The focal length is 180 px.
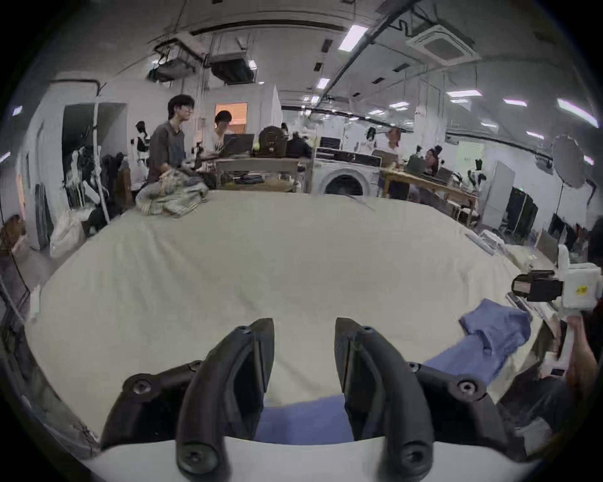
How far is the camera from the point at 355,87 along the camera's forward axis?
5825 millimetres

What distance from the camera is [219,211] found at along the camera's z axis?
0.661m

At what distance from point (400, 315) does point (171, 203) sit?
0.844m

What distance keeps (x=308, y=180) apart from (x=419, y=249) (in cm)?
115.9

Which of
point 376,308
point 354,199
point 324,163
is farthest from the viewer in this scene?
point 324,163

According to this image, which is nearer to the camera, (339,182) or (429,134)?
(339,182)

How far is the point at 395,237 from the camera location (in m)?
0.589

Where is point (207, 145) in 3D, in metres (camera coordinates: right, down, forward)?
(-3.164, -3.234, 4.918)

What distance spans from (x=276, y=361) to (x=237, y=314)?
105 millimetres

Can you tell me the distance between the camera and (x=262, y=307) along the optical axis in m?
0.295

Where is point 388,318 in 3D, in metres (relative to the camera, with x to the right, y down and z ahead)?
(0.161, 0.143, 0.288)

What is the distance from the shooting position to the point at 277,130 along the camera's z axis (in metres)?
1.259

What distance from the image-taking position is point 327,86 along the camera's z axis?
537.4 cm

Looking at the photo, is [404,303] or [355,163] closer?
[404,303]

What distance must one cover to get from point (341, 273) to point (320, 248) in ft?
0.367

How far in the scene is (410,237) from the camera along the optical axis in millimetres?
604

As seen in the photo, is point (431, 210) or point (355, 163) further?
point (355, 163)

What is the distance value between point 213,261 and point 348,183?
1.338 meters

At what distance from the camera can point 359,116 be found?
6.686 metres

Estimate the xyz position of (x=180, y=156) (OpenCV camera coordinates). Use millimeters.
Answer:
(-1073, -758, 1231)

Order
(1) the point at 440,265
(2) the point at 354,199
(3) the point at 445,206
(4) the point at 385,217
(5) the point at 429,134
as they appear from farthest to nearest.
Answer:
(5) the point at 429,134 → (3) the point at 445,206 → (2) the point at 354,199 → (4) the point at 385,217 → (1) the point at 440,265

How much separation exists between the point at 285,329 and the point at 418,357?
0.745 feet

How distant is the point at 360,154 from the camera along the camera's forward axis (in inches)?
51.45
